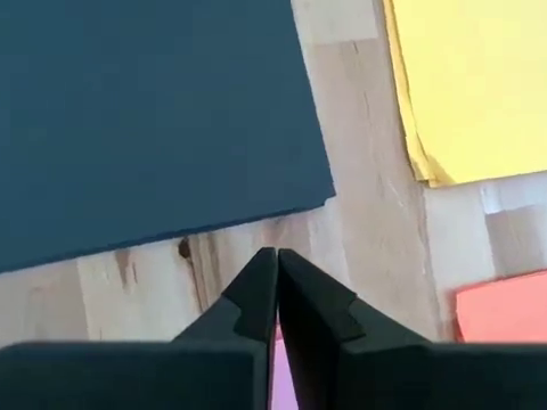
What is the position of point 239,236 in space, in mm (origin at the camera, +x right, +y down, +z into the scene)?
(-17, 15, 183)

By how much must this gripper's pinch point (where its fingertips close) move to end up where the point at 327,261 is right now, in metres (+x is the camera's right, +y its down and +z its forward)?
(0.025, 0.010, 0.083)

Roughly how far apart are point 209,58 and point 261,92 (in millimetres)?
31

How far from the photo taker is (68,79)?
0.543ft

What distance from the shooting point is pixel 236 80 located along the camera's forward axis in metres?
0.19

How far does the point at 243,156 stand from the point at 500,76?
0.530 feet

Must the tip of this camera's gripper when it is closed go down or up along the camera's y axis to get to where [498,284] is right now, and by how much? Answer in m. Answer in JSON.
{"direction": "down", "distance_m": 0.025}

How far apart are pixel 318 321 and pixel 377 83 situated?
0.564 ft

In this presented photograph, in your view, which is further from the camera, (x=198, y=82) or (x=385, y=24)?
(x=385, y=24)

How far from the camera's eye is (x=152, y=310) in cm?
17.0

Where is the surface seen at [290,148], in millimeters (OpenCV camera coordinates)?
(8, -29, 190)

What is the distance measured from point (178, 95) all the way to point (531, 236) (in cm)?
21.4

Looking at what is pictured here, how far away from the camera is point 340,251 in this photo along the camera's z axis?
0.20 metres

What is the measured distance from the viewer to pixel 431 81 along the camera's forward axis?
8.41 inches

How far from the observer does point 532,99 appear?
0.749 feet

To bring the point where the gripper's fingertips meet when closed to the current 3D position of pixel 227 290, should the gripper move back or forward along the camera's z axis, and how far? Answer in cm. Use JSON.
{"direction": "back", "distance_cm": 3.5}

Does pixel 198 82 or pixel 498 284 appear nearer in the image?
pixel 198 82

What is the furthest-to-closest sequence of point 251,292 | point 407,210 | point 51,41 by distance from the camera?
point 407,210 > point 51,41 > point 251,292

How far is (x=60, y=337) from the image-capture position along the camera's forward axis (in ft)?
0.52

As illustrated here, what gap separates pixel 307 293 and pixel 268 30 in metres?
0.16

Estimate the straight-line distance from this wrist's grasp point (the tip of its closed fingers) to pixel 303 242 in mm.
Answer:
82

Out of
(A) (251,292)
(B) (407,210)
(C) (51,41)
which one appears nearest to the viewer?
(A) (251,292)

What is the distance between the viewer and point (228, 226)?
182 mm

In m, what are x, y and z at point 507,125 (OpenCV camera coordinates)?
(0.135, -0.046, 0.223)

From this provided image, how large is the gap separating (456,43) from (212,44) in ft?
0.46

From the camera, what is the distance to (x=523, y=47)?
23.0cm
